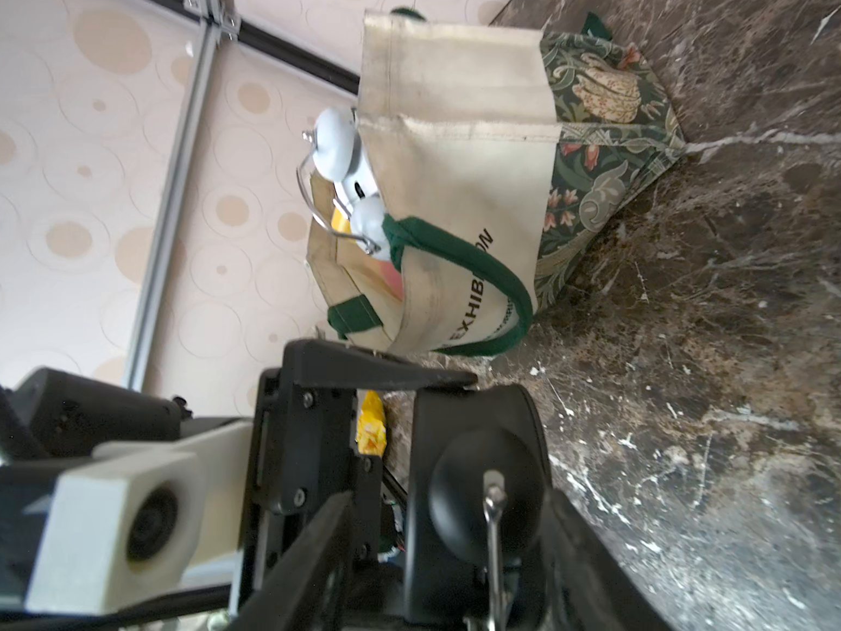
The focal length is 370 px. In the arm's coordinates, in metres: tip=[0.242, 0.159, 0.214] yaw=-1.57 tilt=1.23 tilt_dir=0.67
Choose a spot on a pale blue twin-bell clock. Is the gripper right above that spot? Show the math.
Pale blue twin-bell clock: pixel (346, 165)
Where the gripper would land: (490, 507)
Gap right in the picture ≈ -0.120 m
Gap up in the picture ≈ 0.187 m
Picture right, in the arm's axes = (cos(yaw), sin(yaw)) = (cos(-1.57), sin(-1.57)) = (0.001, -1.000)
Picture up, in the arm's axes = (-sin(yaw), cos(yaw)) = (1.000, 0.001)
Move = gap right × picture right + gap up × picture up = -0.120 × (0.001, -1.000) + 0.187 × (1.000, 0.001) = (0.187, 0.120) m
Goal = tip + move = (0.242, 0.159) + (0.187, 0.120) = (0.429, 0.279) m
Distance to move = √(0.187² + 0.120²) = 0.222 m
Lined up (within 0.02 m)? 0.222 ≥ 0.02, so no
